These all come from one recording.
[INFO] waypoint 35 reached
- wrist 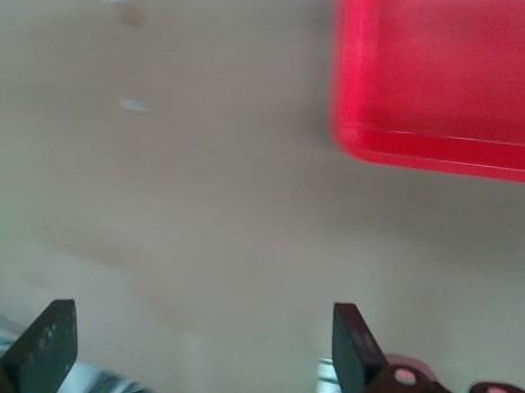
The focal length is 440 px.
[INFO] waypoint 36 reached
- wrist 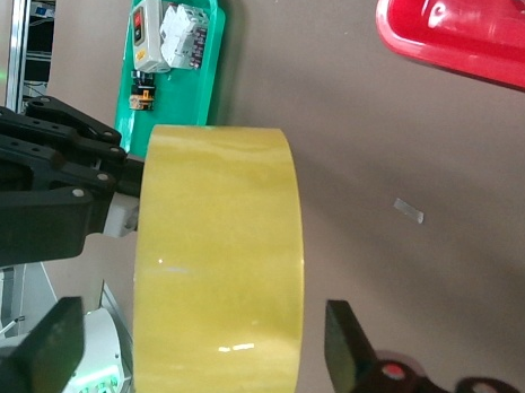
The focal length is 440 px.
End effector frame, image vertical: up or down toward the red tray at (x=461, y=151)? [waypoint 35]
To face the red tray at (x=461, y=151) head-on, the arm should shift in its camera frame up.
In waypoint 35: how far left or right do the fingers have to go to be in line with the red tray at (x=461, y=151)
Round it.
The lateral move that lines the hand up with the red tray at (x=461, y=151) is 22 cm to the right.
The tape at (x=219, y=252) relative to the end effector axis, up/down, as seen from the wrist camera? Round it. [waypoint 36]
The vertical component of the tape at (x=219, y=252)'s offset from the gripper axis, in the wrist image, is 3 cm up.
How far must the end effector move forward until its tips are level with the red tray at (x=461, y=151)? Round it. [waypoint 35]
The approach-axis offset between the TCP and the red tray at (x=461, y=151) is 25 cm.
